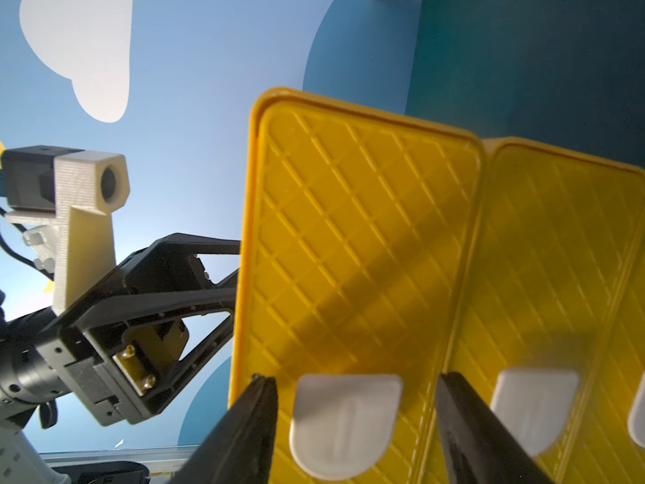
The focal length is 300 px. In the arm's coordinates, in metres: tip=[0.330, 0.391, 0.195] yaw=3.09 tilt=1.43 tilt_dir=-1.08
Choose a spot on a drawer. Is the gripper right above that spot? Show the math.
Drawer: pixel (360, 233)
Spot straight below the gripper: (362, 402)
Offset right in the picture ≈ 0.029 m
Offset up in the picture ≈ 0.041 m
Picture right, in the arm's axes = (cos(yaw), sin(yaw)) = (cos(3.09), sin(3.09)) = (-0.999, 0.052)
Picture up, in the arm's axes = (-sin(yaw), cos(yaw)) = (-0.052, -0.999)
Move = offset right × picture right + offset up × picture up = 0.029 × (-0.999, 0.052) + 0.041 × (-0.052, -0.999) = (-0.031, -0.039) m
New position = tip + move = (0.330, 0.391) + (-0.031, -0.039) = (0.299, 0.352) m
Distance to move = √((-0.031)² + (-0.039)²) = 0.050 m
Lined up (within 0.02 m)? 0.050 ≥ 0.02, so no
